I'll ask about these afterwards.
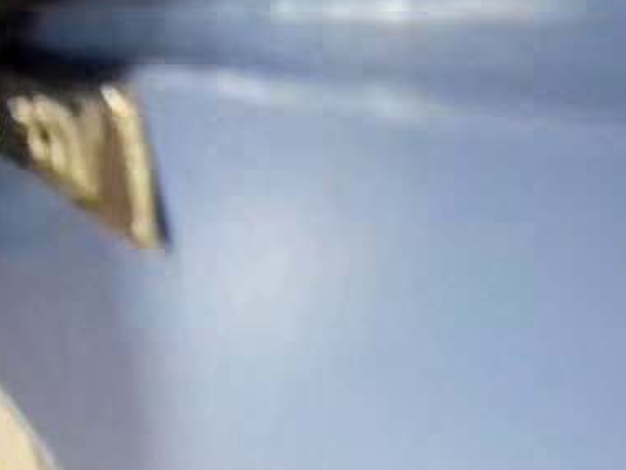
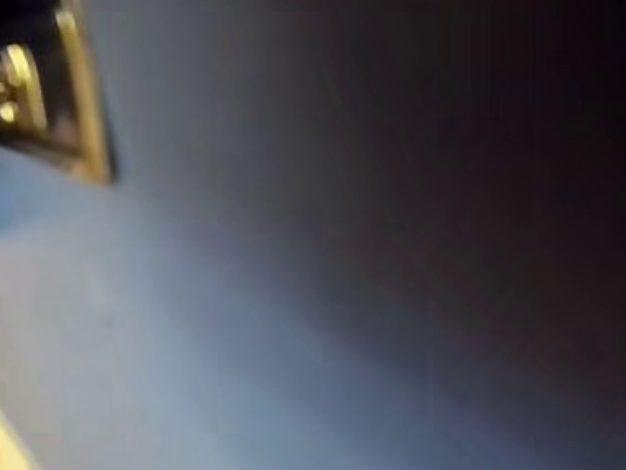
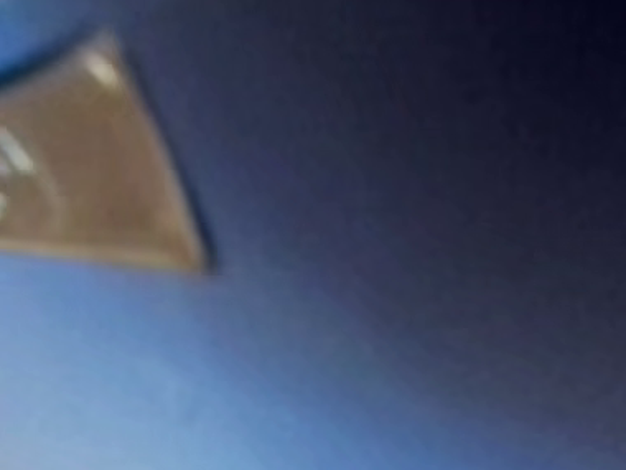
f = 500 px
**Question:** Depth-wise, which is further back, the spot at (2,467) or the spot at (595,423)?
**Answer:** the spot at (2,467)

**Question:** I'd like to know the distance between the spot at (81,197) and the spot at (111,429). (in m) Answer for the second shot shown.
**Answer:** 0.046 m

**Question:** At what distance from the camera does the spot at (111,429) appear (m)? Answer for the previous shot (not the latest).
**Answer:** 0.089 m

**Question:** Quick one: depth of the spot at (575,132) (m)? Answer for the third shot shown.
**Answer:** 0.035 m

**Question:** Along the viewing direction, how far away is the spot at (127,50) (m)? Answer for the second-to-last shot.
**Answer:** 0.051 m

